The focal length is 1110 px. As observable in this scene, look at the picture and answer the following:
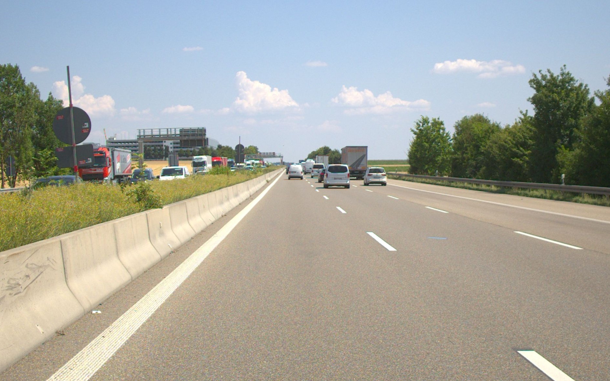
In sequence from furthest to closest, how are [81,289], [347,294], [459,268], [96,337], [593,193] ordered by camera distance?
[593,193] → [459,268] → [347,294] → [81,289] → [96,337]

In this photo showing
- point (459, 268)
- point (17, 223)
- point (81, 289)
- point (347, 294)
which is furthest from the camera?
point (459, 268)

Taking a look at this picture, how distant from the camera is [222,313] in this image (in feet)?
39.0

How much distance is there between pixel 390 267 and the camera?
57.0 feet

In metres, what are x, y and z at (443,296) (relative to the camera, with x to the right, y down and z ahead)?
(1.69, 1.29, 13.64)

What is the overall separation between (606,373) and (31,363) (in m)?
4.41

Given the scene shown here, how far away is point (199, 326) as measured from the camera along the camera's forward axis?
10794 millimetres

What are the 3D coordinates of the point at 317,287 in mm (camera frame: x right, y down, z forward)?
(158, 1253, 14487)

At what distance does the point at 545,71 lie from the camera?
71185mm

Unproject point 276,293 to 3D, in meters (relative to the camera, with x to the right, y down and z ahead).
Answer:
(-0.35, 1.27, 13.77)

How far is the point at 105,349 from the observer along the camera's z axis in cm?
946

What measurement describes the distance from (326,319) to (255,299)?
173 cm

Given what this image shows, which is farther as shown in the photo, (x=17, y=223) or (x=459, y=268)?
(x=459, y=268)

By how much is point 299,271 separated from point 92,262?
4745mm

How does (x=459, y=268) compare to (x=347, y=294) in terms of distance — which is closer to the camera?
(x=347, y=294)

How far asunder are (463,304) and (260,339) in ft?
11.3

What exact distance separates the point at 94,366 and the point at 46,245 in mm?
2305

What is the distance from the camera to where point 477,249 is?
69.9 feet

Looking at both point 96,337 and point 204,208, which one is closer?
point 96,337

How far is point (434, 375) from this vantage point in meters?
8.27

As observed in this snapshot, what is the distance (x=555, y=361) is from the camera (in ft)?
29.6

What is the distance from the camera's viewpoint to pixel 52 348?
30.7ft

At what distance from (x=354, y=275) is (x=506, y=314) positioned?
14.7 feet
